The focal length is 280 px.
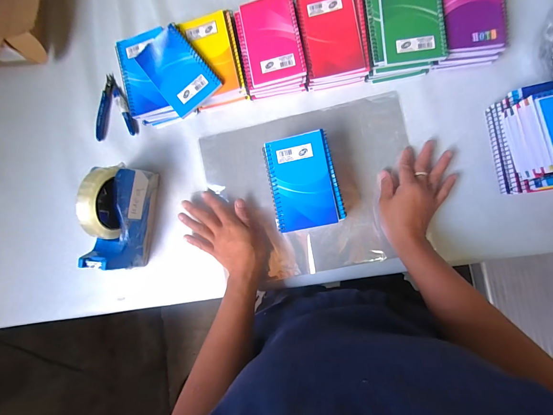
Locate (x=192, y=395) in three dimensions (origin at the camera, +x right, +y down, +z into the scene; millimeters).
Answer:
(-94, 211, 310)

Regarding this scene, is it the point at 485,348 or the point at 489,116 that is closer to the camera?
the point at 485,348

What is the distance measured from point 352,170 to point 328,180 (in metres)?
0.077

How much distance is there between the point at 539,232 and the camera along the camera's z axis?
1.326 feet

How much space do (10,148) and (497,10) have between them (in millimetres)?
830

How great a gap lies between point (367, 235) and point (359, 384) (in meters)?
0.257

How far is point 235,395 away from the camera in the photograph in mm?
229

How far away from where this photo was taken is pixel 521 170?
34.6cm

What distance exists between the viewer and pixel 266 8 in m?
0.415

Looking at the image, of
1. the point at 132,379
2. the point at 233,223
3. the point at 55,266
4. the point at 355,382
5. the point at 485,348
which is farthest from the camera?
the point at 132,379

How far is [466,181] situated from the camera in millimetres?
414

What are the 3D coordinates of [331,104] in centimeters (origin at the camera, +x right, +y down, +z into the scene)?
(8.8, -16.5, 44.4)

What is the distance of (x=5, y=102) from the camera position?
1.735 ft

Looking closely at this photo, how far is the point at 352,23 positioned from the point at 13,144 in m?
0.632

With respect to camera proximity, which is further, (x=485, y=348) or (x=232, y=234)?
(x=232, y=234)

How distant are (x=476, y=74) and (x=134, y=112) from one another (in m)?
0.530

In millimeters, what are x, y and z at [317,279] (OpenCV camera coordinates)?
(63, 111, 424)

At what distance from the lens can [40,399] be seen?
0.831 m

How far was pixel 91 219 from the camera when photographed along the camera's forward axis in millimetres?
368

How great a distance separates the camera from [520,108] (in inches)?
12.74

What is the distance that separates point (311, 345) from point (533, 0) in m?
0.580

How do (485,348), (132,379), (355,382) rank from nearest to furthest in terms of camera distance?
1. (355,382)
2. (485,348)
3. (132,379)

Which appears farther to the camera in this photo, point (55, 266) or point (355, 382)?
point (55, 266)
